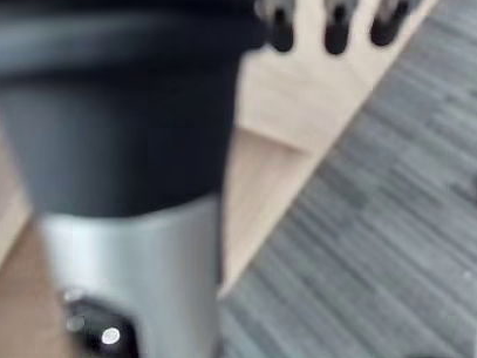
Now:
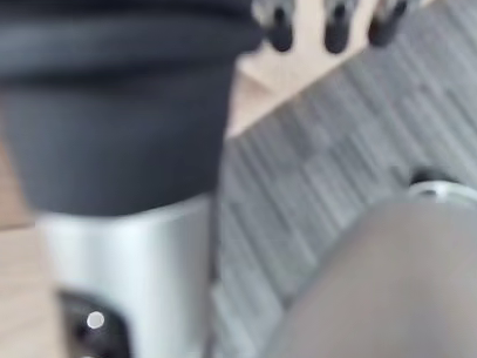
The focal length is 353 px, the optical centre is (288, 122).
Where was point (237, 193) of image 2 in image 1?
[305, 264]
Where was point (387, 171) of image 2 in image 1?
[447, 191]
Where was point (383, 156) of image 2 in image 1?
[437, 177]
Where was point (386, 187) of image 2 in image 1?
[452, 207]
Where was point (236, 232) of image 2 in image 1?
[317, 308]
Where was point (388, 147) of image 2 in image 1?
[438, 166]
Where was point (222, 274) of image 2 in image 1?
out of view
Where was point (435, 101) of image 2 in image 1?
[466, 106]
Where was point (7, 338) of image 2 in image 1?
out of view
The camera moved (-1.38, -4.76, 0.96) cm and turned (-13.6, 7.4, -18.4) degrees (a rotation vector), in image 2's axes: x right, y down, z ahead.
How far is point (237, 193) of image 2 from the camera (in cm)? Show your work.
In image 1: (305, 264)
Lens distortion: small
With the camera's turn undone = (305, 264) rotated by (13.6, -7.4, 18.4) degrees = (230, 167)
Parallax in y = 167 − 193 = -26 px
Pixels from centre = 167 − 122 = 45 px
Depth = (focal length × move down − pixels from centre × move ahead) ÷ parallax = (353 × (-4.76) − 45 × 0.96) ÷ (-26) = (-1680.28 − 43.2) ÷ (-26) = -1723.48 ÷ (-26) = 66.3 cm
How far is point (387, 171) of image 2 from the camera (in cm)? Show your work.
In image 1: (447, 191)
Lens distortion: small
With the camera's turn undone = (447, 191) rotated by (13.6, -7.4, 18.4) degrees = (377, 143)
Parallax in y = 143 − 171 = -28 px
Pixels from centre = 143 − 122 = 21 px
Depth = (focal length × move down − pixels from centre × move ahead) ÷ parallax = (353 × (-4.76) − 21 × 0.96) ÷ (-28) = (-1680.28 − 20.16) ÷ (-28) = -1700.44 ÷ (-28) = 60.7 cm
